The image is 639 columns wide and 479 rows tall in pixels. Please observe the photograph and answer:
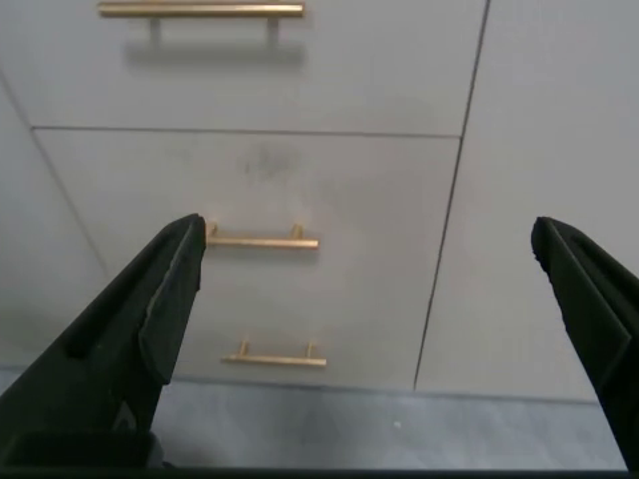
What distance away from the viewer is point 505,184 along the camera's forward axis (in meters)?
0.39

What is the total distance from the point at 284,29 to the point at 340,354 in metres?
0.44

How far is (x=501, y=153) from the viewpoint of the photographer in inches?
14.56

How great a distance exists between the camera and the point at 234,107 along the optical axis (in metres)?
0.37

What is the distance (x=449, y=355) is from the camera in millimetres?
600

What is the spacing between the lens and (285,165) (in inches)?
15.90

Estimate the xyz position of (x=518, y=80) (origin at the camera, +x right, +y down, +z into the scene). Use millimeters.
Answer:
(153, -122, 324)

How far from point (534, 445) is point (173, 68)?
734 mm

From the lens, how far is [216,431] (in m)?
0.76

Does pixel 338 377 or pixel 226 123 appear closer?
pixel 226 123

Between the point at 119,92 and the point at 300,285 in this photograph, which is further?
the point at 300,285

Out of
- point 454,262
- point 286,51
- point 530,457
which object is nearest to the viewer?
point 286,51

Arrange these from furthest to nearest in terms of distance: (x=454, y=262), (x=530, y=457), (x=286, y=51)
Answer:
(x=530, y=457)
(x=454, y=262)
(x=286, y=51)

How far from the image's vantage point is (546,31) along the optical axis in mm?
298

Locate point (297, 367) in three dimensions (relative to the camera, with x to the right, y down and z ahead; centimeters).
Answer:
(-3.2, 19.5, 65.7)

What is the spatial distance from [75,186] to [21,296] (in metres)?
0.26

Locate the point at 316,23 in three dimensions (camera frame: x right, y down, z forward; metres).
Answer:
(-0.002, -0.156, 0.312)

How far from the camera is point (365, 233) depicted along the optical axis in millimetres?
452

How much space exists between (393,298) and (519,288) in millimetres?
147

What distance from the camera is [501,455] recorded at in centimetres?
66.9

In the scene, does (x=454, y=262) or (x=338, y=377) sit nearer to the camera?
(x=454, y=262)

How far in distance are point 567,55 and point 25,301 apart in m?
0.70

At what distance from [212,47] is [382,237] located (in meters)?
0.24
